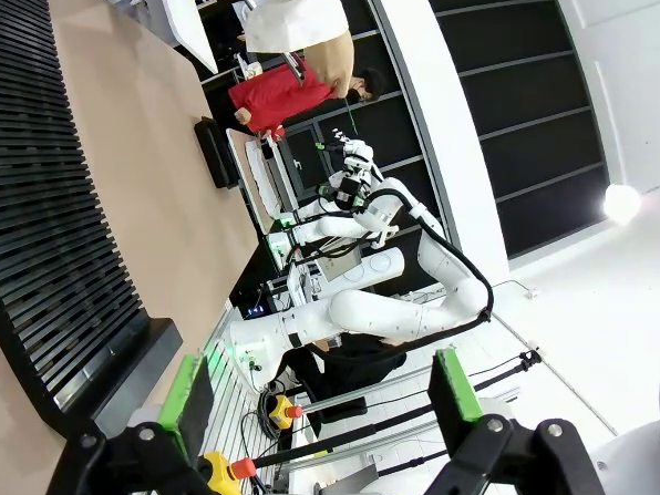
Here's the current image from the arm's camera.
- distance camera to the slotted rack near <37, 220>: 24.5 cm
- the surface at <260, 334> depth (from camera): 104.2 cm
- deeper of the surface at <567, 285> and the surface at <66, 125>: the surface at <567, 285>
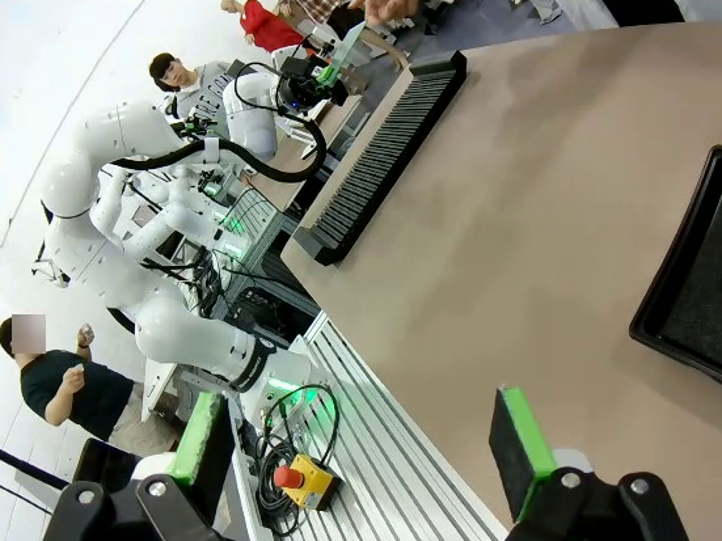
- distance camera to the surface at <699, 47>: 40.4 cm
- the surface at <380, 193> depth (from camera): 84.8 cm
- deeper of the surface at <378, 258> and the surface at <140, 89>: the surface at <140, 89>
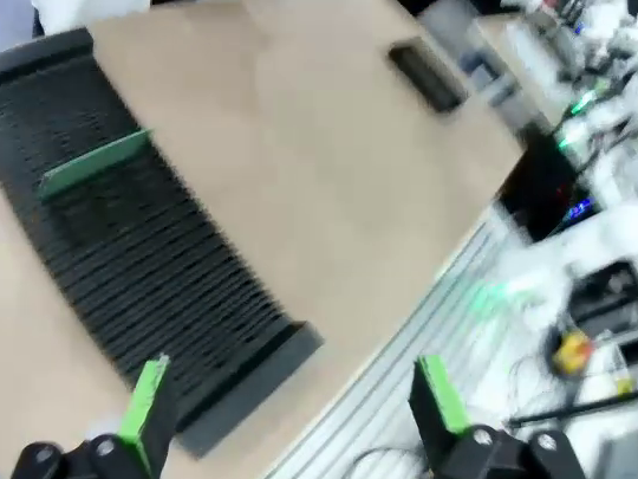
- distance camera to the PCB near <93, 162>: 37.6 cm
- the rack near <161, 271> depth (from camera): 39.7 cm
- deeper of the surface at <89, 393> and the surface at <415, 285>: the surface at <415, 285>
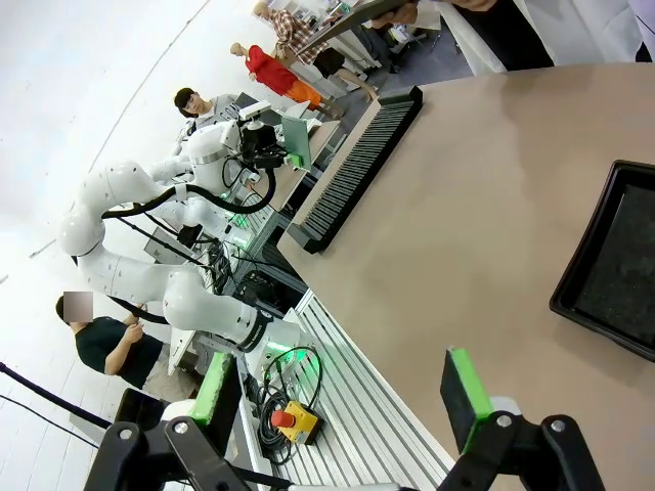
- distance camera to the tray near <613, 271>: 29.2 cm
- the surface at <144, 277> depth (from camera): 85.9 cm
- deeper of the surface at <614, 387> and the surface at <527, 344>: the surface at <527, 344>
